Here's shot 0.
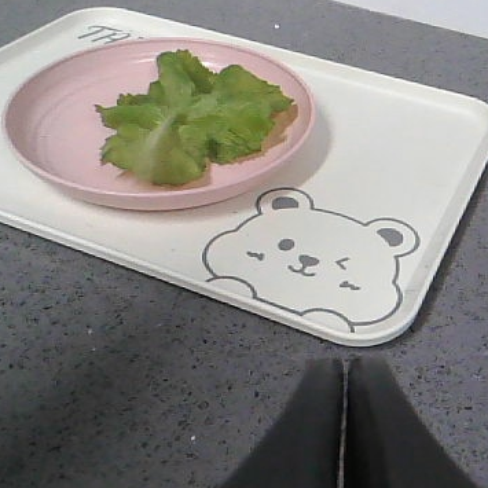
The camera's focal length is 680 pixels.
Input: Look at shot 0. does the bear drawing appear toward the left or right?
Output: Right
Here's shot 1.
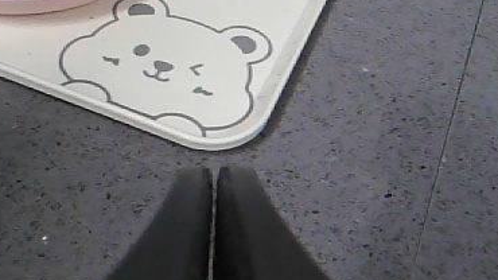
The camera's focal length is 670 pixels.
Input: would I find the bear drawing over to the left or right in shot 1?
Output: Left
